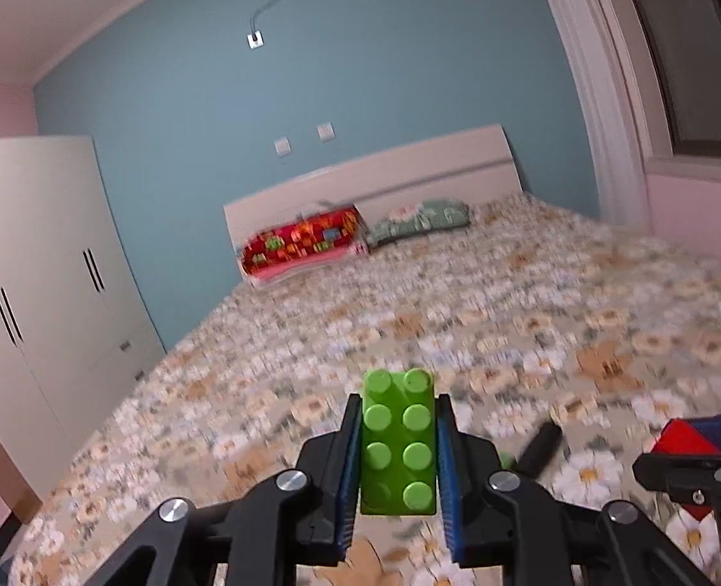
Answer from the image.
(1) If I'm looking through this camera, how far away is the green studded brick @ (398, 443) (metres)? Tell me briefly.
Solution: It's roughly 0.1 m from the lens.
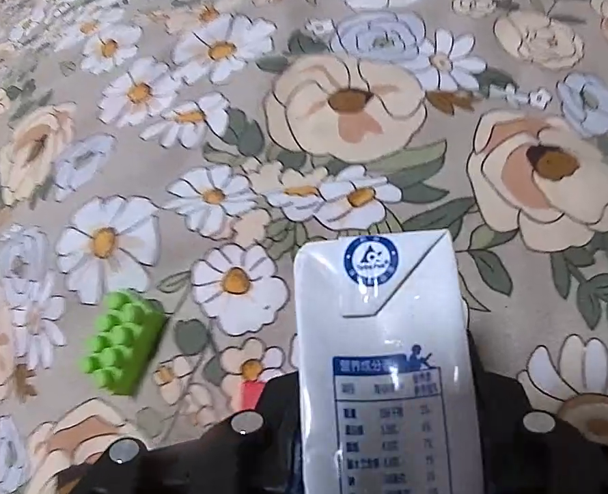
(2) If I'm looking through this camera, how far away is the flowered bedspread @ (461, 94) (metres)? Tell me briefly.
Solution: It's roughly 0.2 m from the lens.
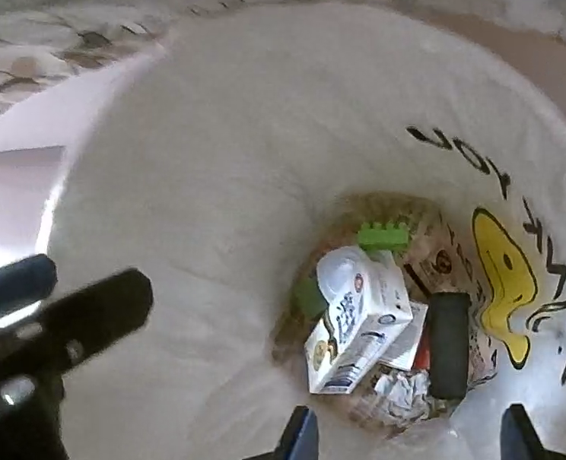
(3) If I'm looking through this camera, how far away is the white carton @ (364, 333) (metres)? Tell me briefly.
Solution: It's roughly 0.3 m from the lens.
